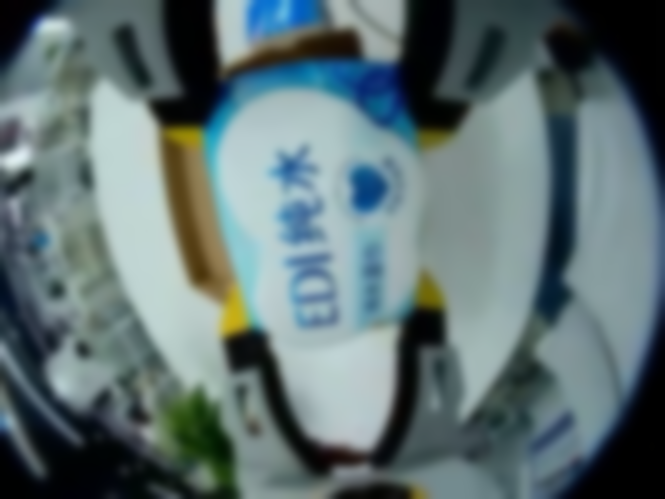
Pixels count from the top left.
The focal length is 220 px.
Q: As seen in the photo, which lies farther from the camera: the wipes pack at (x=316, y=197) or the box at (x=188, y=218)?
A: The farther one is the box.
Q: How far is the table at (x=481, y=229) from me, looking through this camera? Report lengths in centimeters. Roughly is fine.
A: Around 27 centimetres.
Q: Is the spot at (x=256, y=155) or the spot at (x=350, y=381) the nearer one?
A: The spot at (x=256, y=155) is closer to the camera.
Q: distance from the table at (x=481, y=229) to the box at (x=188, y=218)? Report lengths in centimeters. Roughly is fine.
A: Straight line: 44 centimetres.
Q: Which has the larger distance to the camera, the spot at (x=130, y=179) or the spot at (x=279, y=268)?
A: The spot at (x=130, y=179) lies farther out.
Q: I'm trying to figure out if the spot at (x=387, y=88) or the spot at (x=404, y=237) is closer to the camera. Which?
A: That would be the spot at (x=387, y=88).
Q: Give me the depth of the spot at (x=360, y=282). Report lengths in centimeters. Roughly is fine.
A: 9 centimetres.
